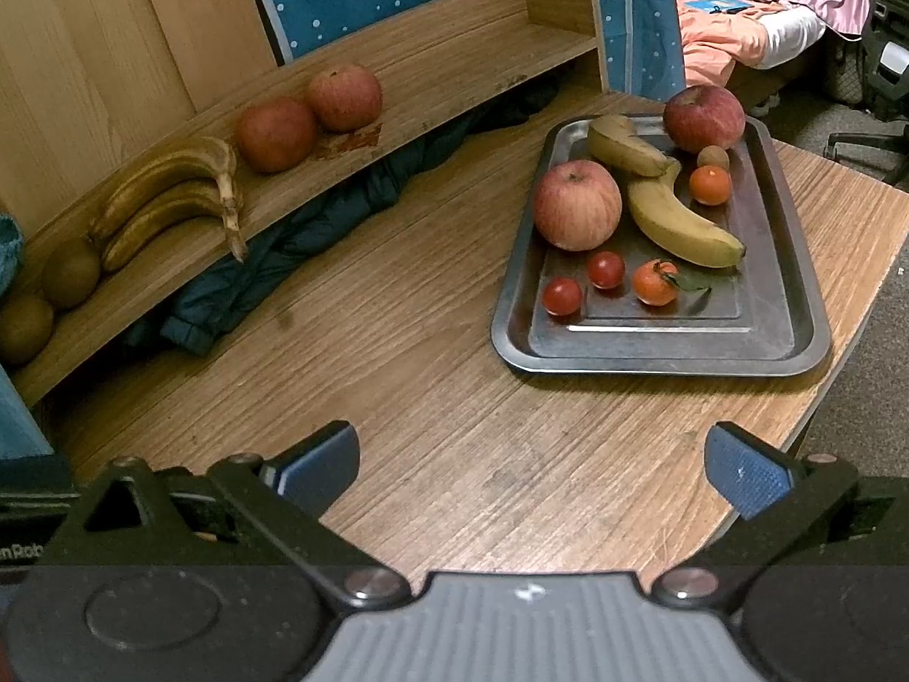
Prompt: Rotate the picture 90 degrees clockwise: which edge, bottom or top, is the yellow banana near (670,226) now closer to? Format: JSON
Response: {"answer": "bottom"}

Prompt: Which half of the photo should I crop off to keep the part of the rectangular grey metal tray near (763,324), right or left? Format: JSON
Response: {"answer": "left"}

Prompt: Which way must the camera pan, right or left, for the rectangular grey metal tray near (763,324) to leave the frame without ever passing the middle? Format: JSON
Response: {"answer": "left"}

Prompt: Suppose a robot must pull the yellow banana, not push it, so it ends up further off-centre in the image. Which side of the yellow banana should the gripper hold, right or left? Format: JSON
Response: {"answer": "right"}

